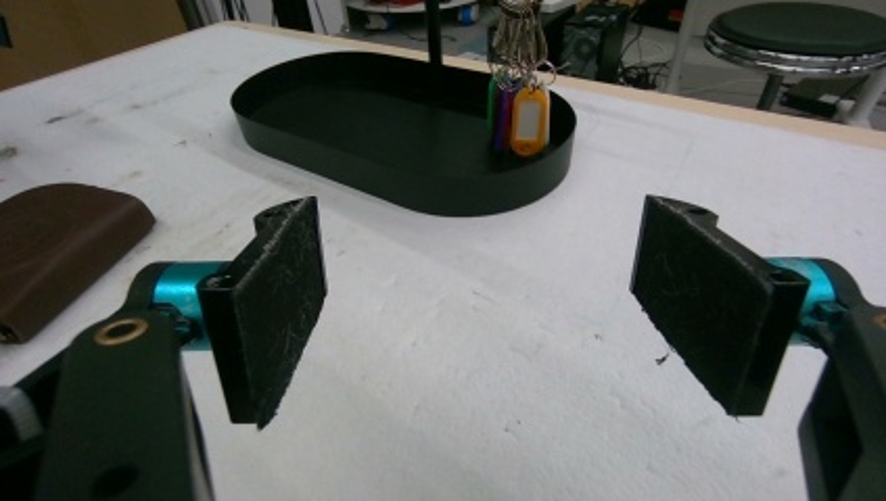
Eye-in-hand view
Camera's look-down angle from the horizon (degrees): 42
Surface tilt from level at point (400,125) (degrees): 0
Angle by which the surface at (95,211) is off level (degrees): 5
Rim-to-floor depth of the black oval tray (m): 0.03
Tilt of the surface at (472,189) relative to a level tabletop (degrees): 87
